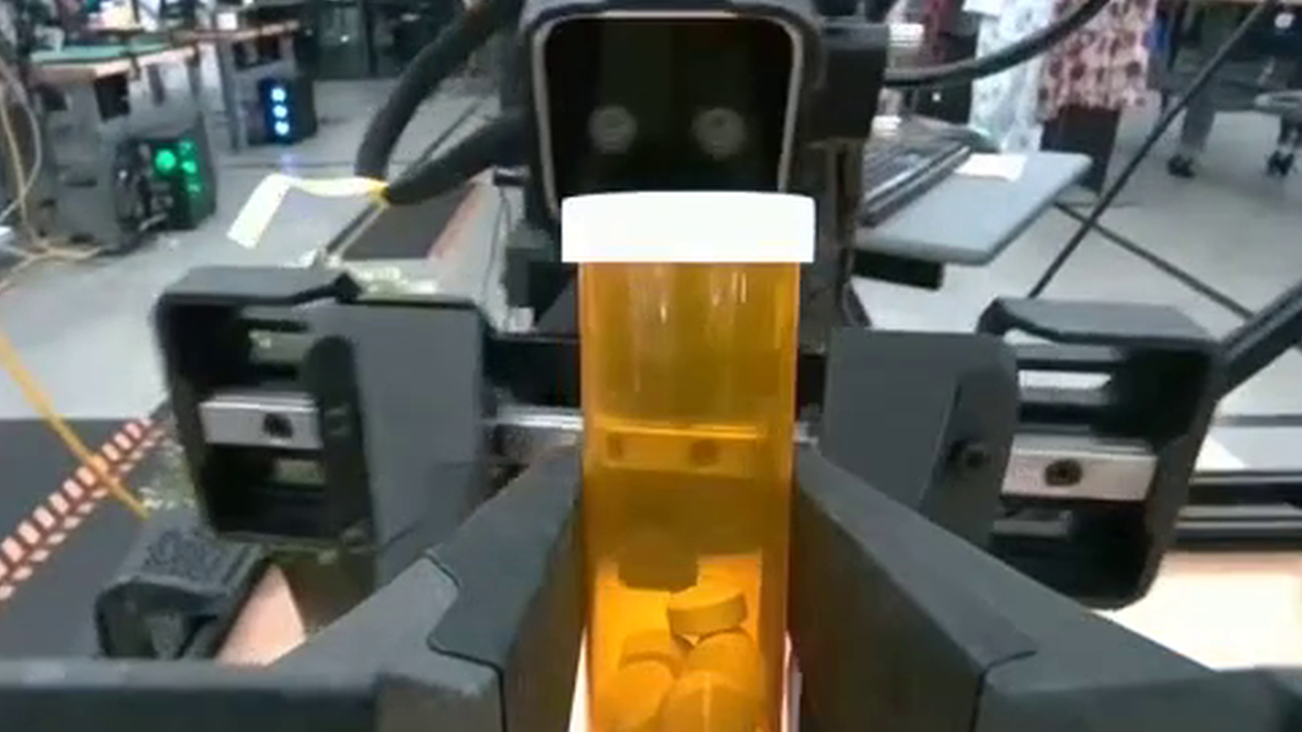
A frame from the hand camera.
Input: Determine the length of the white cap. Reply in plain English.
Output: 1.0 inches or so.
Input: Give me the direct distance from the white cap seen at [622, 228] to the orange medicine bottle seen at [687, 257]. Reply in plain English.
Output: ~0.3 inches
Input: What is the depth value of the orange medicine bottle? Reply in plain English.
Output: I'd estimate 3.3 inches.
